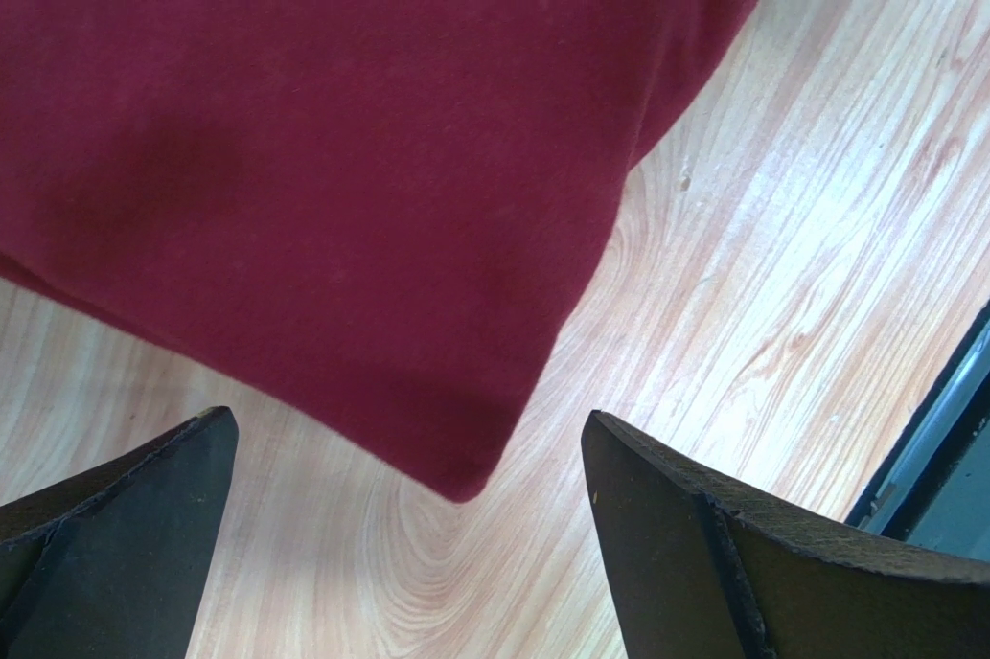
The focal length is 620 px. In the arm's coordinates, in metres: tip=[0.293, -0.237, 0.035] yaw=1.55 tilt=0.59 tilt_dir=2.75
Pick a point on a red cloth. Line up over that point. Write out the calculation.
Red cloth: at (299, 183)
Going straight down, the gripper lands at: (409, 430)
Offset right in the picture ≈ -0.023 m
Offset up in the picture ≈ 0.059 m
Picture right, in the arm's axes = (cos(yaw), sin(yaw)) = (cos(1.55), sin(1.55)) = (0.021, 1.000)
Picture up, in the arm's axes = (-sin(yaw), cos(yaw)) = (-1.000, 0.021)
Move = offset right * picture right + offset up * picture up = -0.023 * (0.021, 1.000) + 0.059 * (-1.000, 0.021) = (-0.059, -0.022) m
Target = tip + move = (0.293, -0.237) + (-0.059, -0.022) = (0.234, -0.259) m
Distance to move = sqrt((-0.059)^2 + (-0.022)^2) = 0.063 m
Lined up before moving (within 0.02 m)? 0.063 >= 0.02, so no
